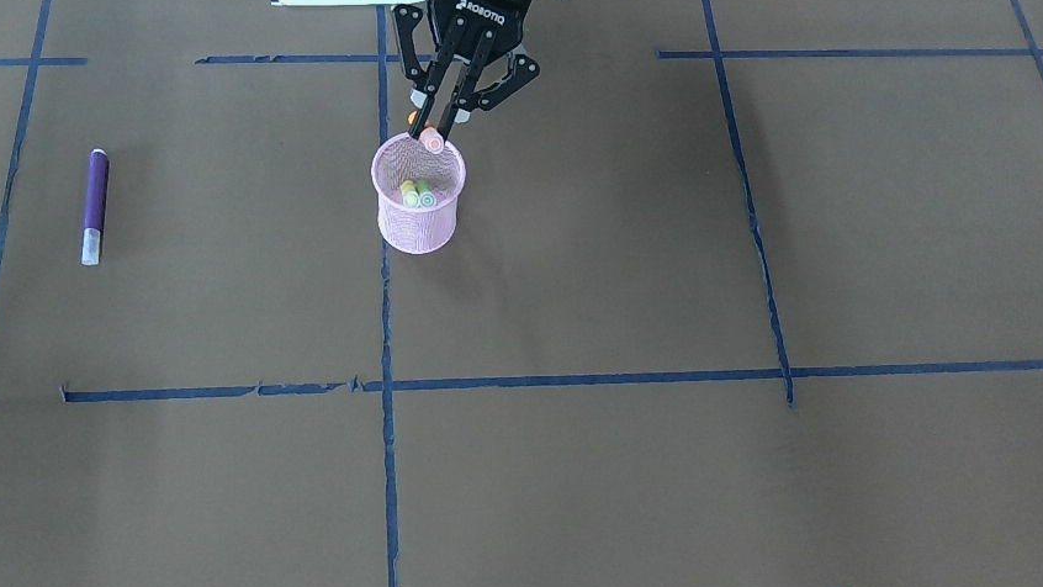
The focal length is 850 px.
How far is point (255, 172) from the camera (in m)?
0.925
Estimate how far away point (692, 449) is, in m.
0.818
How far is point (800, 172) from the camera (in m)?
0.960
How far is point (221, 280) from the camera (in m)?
0.874
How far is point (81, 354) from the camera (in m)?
0.834
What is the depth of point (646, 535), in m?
0.786
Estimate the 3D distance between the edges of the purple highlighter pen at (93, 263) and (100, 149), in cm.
12.9
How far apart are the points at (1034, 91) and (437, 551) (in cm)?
88.6
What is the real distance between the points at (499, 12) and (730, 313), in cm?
40.5
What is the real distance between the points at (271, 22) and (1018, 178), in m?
0.882
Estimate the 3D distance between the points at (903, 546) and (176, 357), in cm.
71.1
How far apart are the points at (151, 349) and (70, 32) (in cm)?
41.2
